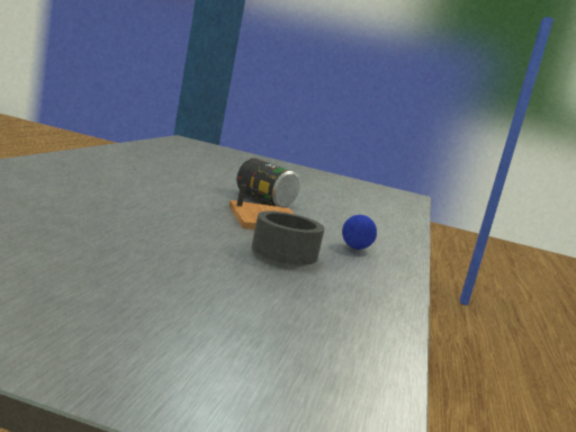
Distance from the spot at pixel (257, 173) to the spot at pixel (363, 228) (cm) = 28.9
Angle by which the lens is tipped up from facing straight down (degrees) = 77
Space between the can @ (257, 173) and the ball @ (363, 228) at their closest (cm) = 18.4
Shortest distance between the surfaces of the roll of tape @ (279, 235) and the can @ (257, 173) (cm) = 20.8
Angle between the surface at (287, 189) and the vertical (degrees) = 0
